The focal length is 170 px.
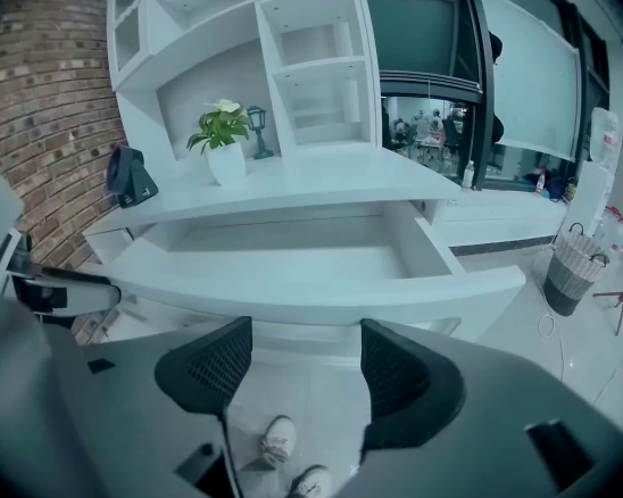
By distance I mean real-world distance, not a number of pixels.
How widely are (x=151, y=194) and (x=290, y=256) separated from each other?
0.49 m

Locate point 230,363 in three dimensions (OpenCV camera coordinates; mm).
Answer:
(-38, 55, 69)

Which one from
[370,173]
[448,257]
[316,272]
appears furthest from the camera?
[316,272]

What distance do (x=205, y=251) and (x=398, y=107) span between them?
131.9 centimetres

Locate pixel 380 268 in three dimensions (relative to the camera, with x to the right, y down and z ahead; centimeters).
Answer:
(10.3, 3.0, 24.8)

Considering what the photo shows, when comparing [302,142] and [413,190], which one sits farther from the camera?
[302,142]

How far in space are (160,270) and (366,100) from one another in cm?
68.2

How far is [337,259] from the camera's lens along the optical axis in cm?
27.8

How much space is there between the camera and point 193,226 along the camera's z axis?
1.466 ft

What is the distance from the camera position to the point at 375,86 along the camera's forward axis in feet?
1.08

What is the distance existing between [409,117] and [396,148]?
235 millimetres

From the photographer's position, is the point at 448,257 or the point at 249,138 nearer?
the point at 448,257

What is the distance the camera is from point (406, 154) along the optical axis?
3.511 ft

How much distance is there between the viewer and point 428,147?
1.01 metres

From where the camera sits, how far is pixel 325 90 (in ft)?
1.82

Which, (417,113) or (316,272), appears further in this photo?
(417,113)

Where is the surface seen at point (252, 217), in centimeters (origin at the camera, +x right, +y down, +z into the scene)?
(-14.4, -7.6, 40.6)

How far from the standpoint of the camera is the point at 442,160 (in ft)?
3.46

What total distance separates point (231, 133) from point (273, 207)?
0.16 meters

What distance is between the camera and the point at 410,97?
2.523 ft

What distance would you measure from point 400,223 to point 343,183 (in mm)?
130

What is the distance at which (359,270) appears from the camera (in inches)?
9.99

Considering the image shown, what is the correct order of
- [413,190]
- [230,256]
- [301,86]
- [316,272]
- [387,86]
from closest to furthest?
1. [413,190]
2. [316,272]
3. [230,256]
4. [301,86]
5. [387,86]
